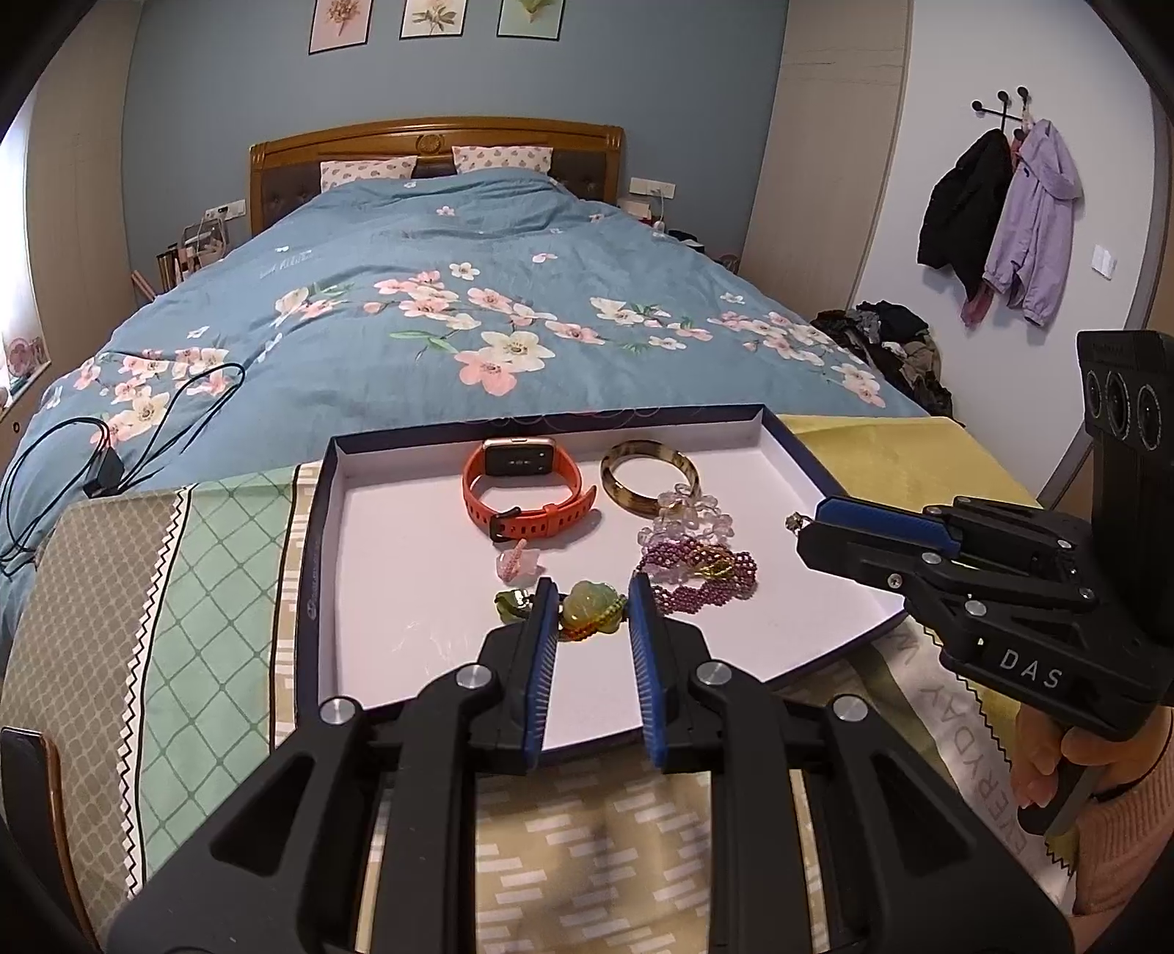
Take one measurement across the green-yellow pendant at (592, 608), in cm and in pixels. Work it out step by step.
Real size ≈ 1.6 cm
Edge pixels: (591, 636), (594, 582)
Size in pixels = √((594 − 591)² + (636 − 582)²) = 54 px
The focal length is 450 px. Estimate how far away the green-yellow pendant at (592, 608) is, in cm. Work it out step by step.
Depth = focal length × real size ÷ size in pixels = 450 × 1.6 ÷ 54 = 13.3 cm
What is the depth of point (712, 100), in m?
1.716
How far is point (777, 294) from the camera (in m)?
2.162
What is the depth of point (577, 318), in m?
0.738
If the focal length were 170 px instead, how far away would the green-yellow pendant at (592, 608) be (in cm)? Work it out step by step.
Depth = focal length × real size ÷ size in pixels = 170 × 1.6 ÷ 54 = 5.0 cm
